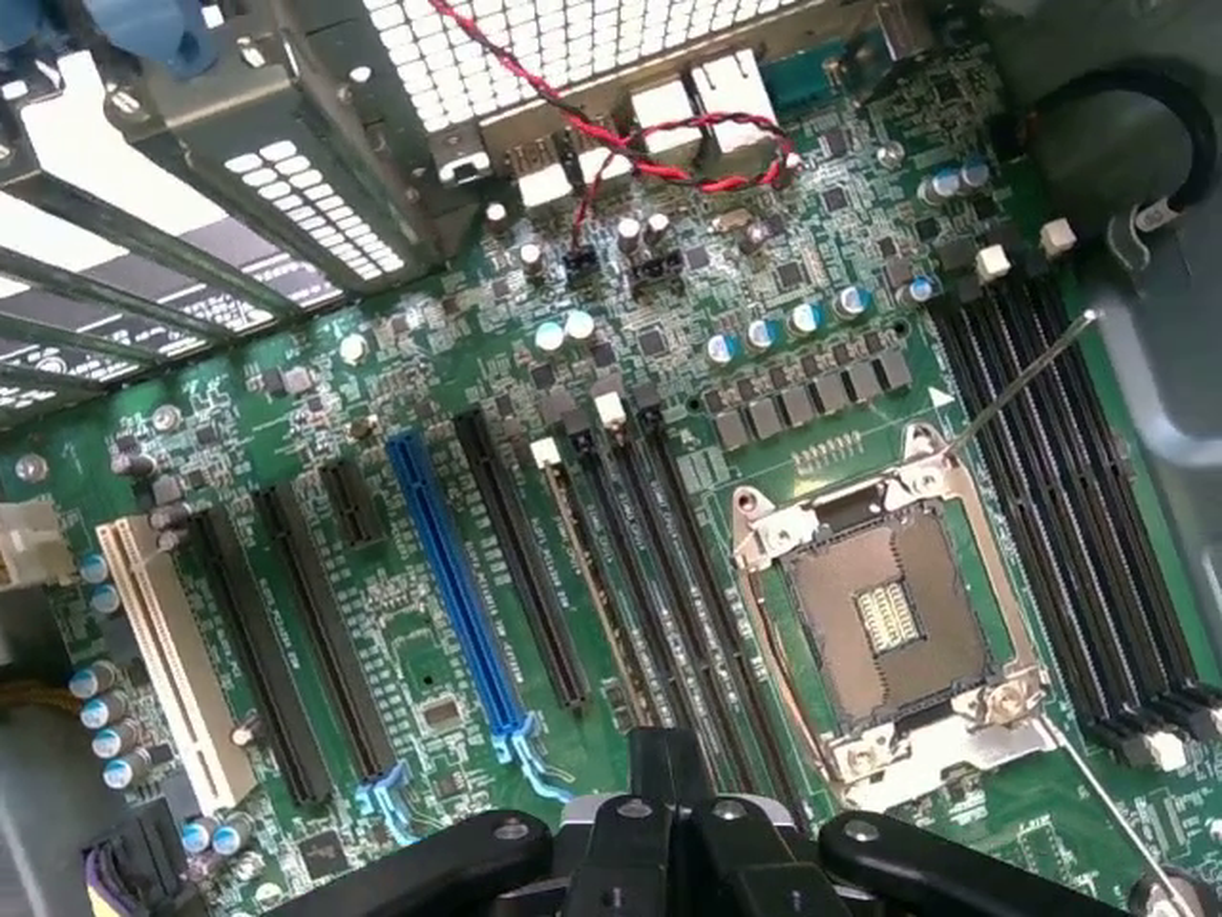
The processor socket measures seventy-eight millimetres across.
